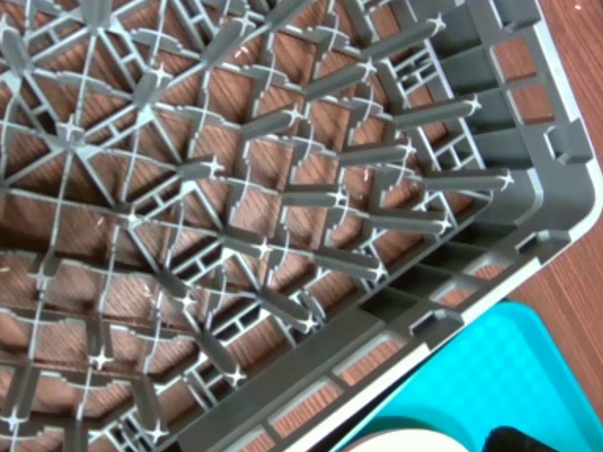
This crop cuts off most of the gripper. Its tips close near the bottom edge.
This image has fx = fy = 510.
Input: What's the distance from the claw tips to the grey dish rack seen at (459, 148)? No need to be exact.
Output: 367 millimetres
